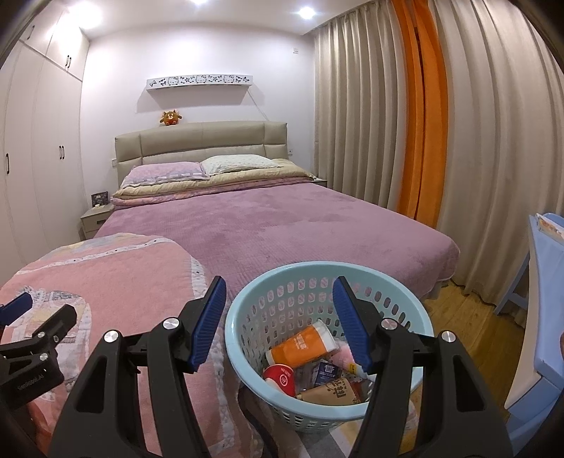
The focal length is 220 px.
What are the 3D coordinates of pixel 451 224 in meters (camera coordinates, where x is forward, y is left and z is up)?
(1.223, -1.238, 0.031)

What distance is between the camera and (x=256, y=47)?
189.8 centimetres

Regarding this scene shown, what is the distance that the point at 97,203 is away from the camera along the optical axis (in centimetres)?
169.6

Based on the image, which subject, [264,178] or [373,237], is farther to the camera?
[264,178]

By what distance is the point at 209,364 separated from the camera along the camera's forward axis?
0.18m

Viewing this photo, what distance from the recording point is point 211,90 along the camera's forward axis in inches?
75.77

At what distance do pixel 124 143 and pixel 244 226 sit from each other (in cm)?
170.6

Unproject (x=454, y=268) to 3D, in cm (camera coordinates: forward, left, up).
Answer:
(87.4, -92.8, -21.1)

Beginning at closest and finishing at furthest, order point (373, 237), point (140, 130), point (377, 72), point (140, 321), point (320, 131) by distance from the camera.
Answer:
point (140, 321)
point (373, 237)
point (377, 72)
point (140, 130)
point (320, 131)

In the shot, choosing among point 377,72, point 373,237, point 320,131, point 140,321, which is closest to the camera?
point 140,321

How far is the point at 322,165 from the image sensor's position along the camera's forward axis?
258.2 centimetres

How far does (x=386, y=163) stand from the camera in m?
1.69

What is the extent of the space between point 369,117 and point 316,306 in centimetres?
196.4

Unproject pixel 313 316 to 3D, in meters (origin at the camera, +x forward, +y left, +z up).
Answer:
(0.386, -0.061, -0.166)

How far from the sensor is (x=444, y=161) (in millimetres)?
1215

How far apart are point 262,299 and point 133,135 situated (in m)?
2.18

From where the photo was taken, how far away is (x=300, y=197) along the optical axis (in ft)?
4.78

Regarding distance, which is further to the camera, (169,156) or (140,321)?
(169,156)

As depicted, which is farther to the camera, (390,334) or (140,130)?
(140,130)

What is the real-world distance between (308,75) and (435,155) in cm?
195.9

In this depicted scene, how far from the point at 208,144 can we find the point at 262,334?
206.5 cm

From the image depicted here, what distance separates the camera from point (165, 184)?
1442 mm

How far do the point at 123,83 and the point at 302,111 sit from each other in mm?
2194
